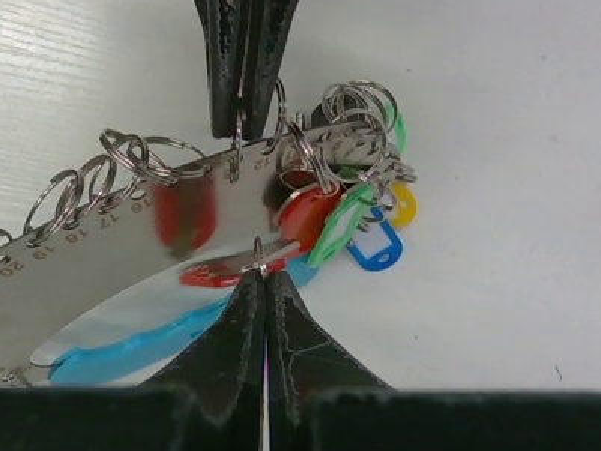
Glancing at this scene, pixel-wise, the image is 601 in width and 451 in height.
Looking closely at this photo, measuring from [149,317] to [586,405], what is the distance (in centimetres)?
23.0

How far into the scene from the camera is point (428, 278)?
0.289 meters

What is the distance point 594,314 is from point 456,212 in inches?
3.99

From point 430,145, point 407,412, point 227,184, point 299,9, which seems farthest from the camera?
point 430,145

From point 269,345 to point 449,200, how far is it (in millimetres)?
212

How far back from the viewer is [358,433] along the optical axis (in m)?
0.033

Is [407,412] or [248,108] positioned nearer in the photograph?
[407,412]

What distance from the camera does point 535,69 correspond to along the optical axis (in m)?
0.308

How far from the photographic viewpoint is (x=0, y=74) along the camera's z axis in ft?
0.748

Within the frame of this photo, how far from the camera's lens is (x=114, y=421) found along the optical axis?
0.107ft

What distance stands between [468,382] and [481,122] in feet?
0.427

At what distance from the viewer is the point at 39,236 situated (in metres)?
0.149

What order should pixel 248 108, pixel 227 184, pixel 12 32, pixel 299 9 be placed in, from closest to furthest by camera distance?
pixel 248 108 < pixel 227 184 < pixel 12 32 < pixel 299 9

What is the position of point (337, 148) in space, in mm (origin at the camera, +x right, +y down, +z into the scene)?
(11, -24, 183)

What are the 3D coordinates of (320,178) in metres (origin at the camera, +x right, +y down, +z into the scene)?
(0.006, -0.015, 0.180)

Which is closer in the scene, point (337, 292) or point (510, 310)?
point (337, 292)

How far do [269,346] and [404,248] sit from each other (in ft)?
0.641

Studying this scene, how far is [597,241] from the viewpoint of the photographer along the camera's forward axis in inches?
12.66

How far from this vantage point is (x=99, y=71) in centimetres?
24.0

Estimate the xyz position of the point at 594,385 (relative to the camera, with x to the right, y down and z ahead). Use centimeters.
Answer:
(15.8, 8.6, 32.2)

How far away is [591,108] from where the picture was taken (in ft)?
1.047

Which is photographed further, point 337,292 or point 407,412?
point 337,292

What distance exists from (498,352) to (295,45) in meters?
0.182
